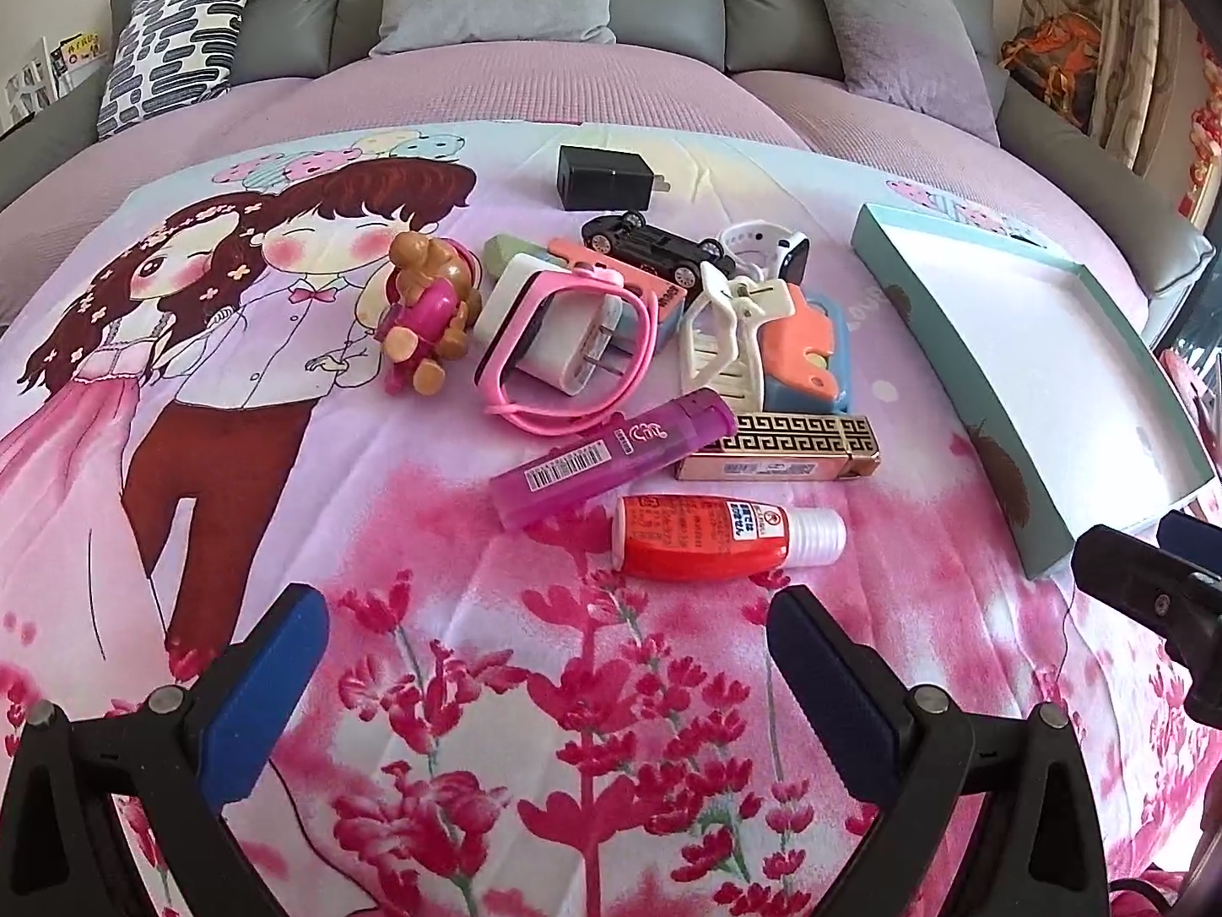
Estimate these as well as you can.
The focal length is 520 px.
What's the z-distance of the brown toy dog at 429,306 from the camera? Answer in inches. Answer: 7.2 inches.
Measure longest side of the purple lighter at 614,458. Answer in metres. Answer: 0.080 metres.
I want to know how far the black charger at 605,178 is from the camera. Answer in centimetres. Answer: 26.7 centimetres.
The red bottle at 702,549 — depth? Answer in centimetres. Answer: 14.0 centimetres.
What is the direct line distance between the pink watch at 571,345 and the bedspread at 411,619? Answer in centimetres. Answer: 10.5 centimetres.
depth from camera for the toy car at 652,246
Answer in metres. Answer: 0.223 metres.
